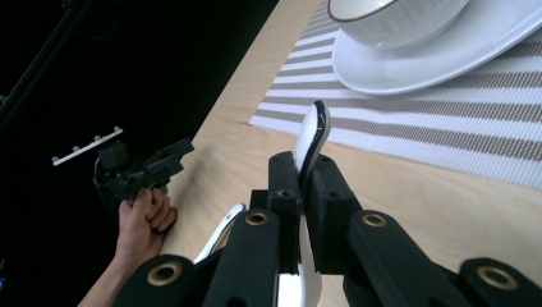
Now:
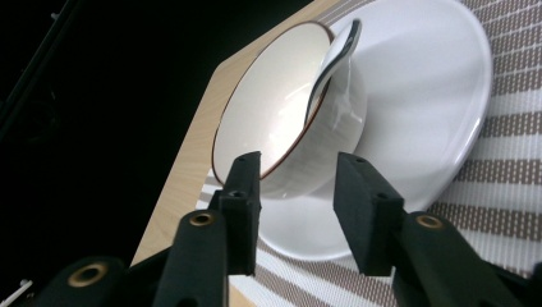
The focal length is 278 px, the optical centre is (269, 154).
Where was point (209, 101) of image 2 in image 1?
[280, 14]
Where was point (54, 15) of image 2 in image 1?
out of view
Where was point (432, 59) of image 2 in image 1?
out of view
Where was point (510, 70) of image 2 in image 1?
out of view
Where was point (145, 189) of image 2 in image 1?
[186, 109]
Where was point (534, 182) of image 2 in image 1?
out of view
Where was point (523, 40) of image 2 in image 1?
out of view
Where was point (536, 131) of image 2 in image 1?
out of view
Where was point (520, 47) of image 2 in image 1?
out of view
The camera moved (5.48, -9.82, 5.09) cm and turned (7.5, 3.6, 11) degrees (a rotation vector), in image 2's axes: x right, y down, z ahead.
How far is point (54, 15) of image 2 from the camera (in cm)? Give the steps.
Same point in image 1: out of view, so can't triangulate
Depth by eye ≈ 86.1 cm
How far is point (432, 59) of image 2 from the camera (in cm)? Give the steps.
Same point in image 1: out of view, so can't triangulate
Depth by eye ≈ 16.5 cm
